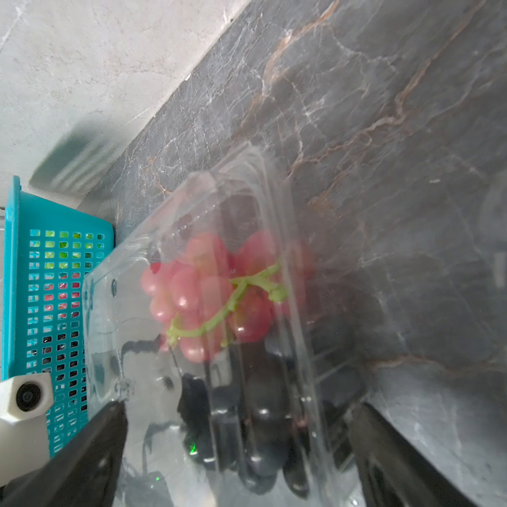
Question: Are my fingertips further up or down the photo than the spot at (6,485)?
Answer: Up.

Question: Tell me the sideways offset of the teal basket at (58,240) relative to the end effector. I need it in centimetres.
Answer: Left 20.1 cm.

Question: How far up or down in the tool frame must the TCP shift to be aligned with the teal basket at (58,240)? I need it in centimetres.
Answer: Down 3.7 cm.

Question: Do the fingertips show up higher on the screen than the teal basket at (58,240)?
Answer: No.

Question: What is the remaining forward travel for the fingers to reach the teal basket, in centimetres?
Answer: Around 21.8 cm.

